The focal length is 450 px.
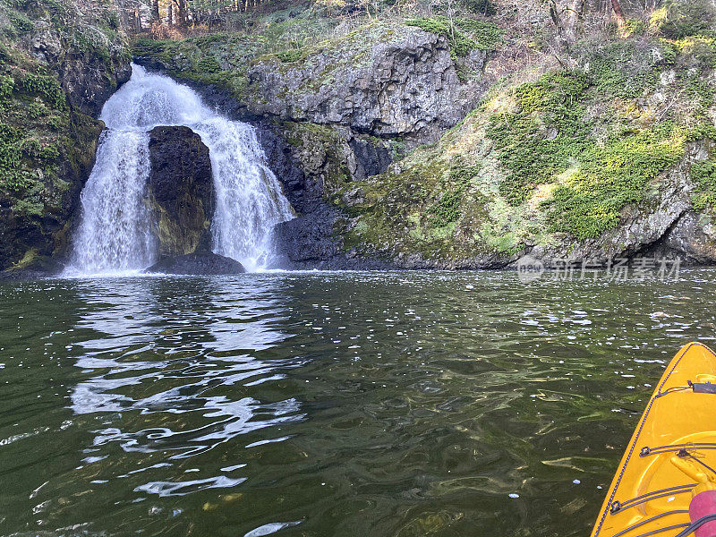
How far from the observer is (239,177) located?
22922 millimetres

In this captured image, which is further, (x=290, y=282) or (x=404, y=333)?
(x=290, y=282)

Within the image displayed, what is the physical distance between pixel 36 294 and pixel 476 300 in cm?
1140

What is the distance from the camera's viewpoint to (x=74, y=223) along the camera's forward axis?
66.8 ft

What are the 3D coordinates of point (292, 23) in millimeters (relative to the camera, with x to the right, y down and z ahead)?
(-5093, -18952, 35188)

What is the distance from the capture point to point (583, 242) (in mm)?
18172

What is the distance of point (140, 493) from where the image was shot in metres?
2.77

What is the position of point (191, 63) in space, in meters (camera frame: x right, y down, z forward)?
(-11.50, -14.16, 31.47)

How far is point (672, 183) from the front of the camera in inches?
706

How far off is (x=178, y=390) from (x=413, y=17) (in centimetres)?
3129

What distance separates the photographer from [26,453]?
10.8 ft

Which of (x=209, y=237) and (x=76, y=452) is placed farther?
(x=209, y=237)

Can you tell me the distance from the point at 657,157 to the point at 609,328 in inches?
596

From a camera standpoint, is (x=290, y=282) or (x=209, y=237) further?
(x=209, y=237)

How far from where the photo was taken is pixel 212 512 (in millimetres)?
2598

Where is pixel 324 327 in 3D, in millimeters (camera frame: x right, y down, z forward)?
(-556, 971, 7527)

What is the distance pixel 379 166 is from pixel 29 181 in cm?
1723

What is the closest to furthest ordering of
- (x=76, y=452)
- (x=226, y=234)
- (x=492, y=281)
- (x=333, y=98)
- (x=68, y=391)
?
(x=76, y=452) < (x=68, y=391) < (x=492, y=281) < (x=226, y=234) < (x=333, y=98)

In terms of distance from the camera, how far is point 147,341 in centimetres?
664

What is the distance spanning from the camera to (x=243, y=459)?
3197 mm

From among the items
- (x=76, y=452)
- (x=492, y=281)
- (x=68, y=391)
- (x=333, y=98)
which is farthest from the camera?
(x=333, y=98)

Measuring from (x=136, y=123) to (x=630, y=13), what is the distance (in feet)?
94.2

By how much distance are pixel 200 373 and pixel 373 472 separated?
2832 millimetres
